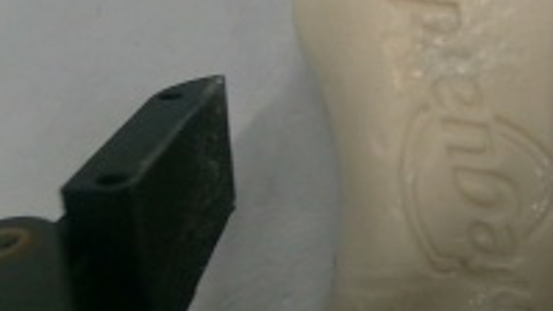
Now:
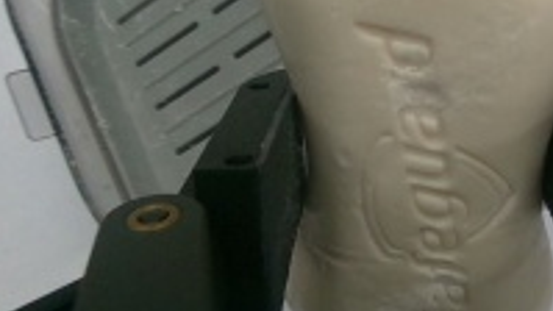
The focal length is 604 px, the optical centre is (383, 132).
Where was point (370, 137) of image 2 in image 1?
moved
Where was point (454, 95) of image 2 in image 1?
moved
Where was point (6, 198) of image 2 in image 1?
out of view
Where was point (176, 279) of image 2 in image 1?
on the gripper
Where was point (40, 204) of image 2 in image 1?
out of view
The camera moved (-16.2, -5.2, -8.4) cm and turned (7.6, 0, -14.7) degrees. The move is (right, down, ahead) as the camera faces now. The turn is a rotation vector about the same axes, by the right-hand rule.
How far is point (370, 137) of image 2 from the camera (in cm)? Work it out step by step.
Same point in image 1: it moved, so can't triangulate
Depth ≈ 9.1 cm
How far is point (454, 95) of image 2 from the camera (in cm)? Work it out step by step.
Same point in image 1: it moved, so can't triangulate
Depth ≈ 8.8 cm
